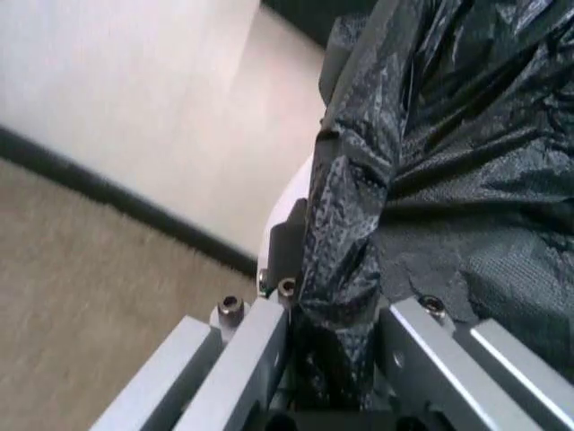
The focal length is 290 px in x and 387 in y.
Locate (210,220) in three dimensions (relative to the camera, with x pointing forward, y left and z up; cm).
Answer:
(57.4, 15.0, -0.3)

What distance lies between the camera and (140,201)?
55.1 cm

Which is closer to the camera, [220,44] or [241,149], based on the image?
[220,44]

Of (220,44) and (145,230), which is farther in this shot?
(145,230)

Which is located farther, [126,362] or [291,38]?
[126,362]

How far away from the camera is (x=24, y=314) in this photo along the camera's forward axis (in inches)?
16.51

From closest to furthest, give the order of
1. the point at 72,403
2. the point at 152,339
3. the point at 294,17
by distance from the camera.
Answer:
the point at 294,17 → the point at 72,403 → the point at 152,339

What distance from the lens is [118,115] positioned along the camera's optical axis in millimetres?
448

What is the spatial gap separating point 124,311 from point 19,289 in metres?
0.143

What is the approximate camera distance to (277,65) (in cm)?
39.6

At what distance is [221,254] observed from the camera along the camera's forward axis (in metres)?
0.624

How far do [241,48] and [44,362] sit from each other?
1.414 ft

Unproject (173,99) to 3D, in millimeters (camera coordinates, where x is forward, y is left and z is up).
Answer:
(429, 168, 133)

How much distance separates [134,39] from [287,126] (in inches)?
8.92

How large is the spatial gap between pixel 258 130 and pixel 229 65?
8.7cm

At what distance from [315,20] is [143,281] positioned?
1.455 feet

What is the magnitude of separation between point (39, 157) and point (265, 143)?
0.396 m

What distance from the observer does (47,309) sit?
437mm

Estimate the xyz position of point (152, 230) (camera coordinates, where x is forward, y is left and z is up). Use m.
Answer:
(0.586, 0.273, -0.017)

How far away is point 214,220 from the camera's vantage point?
573 millimetres

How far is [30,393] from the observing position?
15.17 inches

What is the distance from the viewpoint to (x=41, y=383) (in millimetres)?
396

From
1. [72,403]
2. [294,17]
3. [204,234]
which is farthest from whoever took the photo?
[204,234]
